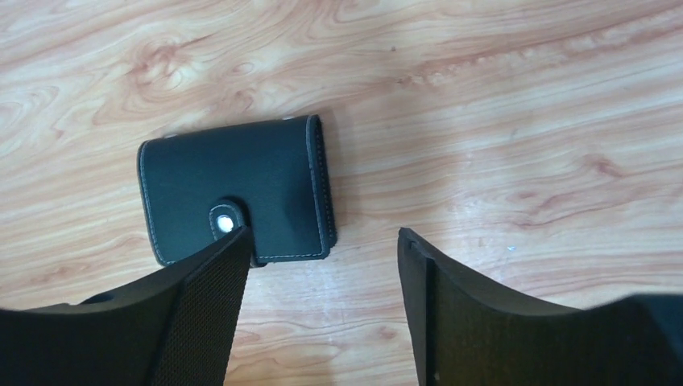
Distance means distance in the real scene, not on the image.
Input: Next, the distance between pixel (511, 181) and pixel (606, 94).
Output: 5.7 centimeters
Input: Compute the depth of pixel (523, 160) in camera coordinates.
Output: 17.1 centimeters
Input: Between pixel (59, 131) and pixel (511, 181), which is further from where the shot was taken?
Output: pixel (59, 131)
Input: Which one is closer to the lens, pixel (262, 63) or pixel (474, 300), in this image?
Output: pixel (474, 300)
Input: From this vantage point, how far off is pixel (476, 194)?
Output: 17.8 centimeters
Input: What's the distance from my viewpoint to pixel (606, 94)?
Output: 16.0 centimeters
